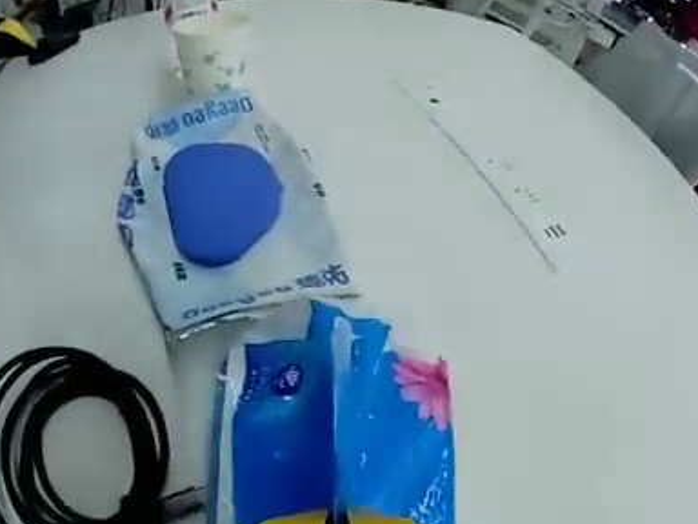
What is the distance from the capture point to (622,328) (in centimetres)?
26.0

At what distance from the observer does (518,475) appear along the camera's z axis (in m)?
0.18

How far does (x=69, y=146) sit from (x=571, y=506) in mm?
486

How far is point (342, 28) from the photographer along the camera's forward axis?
0.54 meters

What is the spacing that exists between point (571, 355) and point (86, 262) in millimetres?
334

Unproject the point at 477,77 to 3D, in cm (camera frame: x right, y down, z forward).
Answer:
(18.7, -28.0, 50.4)

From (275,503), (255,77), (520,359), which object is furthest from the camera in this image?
(255,77)

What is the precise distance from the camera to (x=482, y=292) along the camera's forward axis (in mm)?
249

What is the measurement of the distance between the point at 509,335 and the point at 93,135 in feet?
1.28

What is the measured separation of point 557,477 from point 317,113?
1.143 ft

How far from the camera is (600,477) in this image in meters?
0.18

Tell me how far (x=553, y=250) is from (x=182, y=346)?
286 mm

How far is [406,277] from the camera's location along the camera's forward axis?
0.800ft

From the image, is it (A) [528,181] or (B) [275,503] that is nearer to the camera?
(B) [275,503]

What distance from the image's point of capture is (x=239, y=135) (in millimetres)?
284

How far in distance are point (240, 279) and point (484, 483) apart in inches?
6.90

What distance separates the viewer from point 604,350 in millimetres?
241

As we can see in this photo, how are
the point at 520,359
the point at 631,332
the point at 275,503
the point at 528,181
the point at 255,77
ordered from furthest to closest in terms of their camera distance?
1. the point at 255,77
2. the point at 528,181
3. the point at 631,332
4. the point at 520,359
5. the point at 275,503

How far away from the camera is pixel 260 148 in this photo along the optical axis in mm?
275

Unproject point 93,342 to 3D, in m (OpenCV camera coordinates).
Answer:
(-0.145, 0.039, 0.181)

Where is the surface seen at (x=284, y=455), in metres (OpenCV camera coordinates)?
(-0.024, 0.070, 0.127)

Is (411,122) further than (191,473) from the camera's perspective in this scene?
Yes

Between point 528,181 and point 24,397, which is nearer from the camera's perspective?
point 24,397
